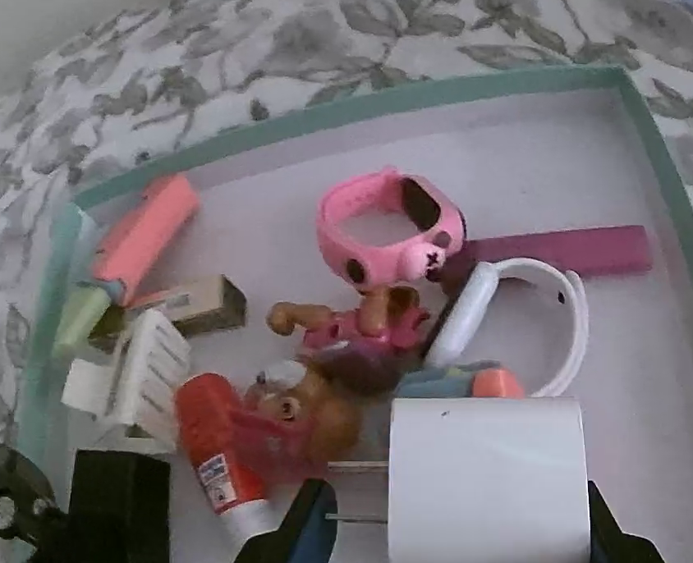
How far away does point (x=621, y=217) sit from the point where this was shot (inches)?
7.1

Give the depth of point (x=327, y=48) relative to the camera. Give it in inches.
11.2

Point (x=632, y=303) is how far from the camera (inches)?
6.5

